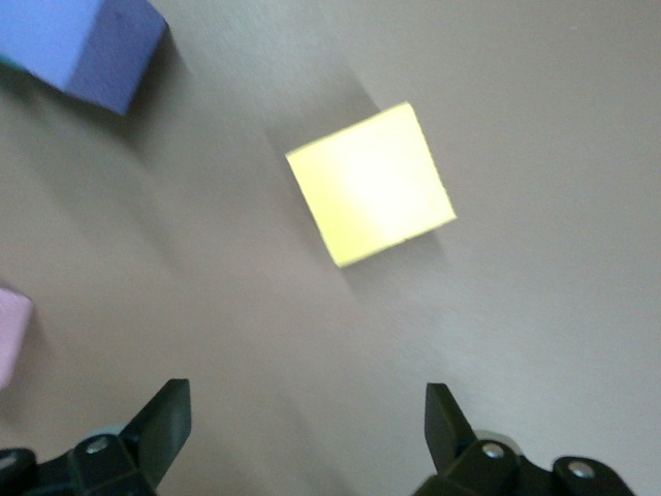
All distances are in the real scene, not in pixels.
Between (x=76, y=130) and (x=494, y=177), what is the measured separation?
258 millimetres

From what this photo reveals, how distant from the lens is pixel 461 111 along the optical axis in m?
0.244

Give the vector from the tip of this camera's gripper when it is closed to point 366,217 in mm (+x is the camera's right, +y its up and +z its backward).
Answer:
(26, 79, -29)

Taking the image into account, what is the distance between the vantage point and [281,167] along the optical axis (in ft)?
0.811

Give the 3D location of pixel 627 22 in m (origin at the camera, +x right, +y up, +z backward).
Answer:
(0.175, 0.137, -0.238)

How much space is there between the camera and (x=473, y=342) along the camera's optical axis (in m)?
0.268

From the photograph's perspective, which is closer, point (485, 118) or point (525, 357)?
point (485, 118)

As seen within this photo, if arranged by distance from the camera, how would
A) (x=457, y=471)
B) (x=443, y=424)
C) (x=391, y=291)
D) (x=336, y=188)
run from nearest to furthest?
(x=457, y=471) → (x=443, y=424) → (x=336, y=188) → (x=391, y=291)

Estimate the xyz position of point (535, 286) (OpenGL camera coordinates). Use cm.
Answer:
(13.3, -2.3, -26.3)

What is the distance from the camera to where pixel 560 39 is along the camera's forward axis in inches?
9.39

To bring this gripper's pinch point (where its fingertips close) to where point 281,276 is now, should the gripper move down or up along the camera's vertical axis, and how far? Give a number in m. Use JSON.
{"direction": "up", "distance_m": 0.047}

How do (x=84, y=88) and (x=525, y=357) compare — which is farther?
(x=525, y=357)

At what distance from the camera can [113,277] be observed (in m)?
0.255

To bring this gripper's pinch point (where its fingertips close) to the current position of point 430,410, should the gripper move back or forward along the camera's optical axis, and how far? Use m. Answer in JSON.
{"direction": "back", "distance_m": 0.021}

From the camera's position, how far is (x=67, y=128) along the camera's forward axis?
0.789 feet

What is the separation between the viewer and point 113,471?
91 millimetres

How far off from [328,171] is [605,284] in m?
0.206

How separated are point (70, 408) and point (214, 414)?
97 mm

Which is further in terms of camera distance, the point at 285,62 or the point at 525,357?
the point at 525,357

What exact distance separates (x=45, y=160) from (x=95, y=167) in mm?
30

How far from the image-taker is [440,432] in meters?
0.128

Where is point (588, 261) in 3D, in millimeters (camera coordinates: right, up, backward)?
(167, -6, -261)

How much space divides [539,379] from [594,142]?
160mm

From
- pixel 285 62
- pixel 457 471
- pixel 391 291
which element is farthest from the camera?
pixel 391 291

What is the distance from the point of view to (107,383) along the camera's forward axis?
266 millimetres

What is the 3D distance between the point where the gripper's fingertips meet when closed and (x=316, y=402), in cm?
11.5

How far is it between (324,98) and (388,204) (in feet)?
0.297
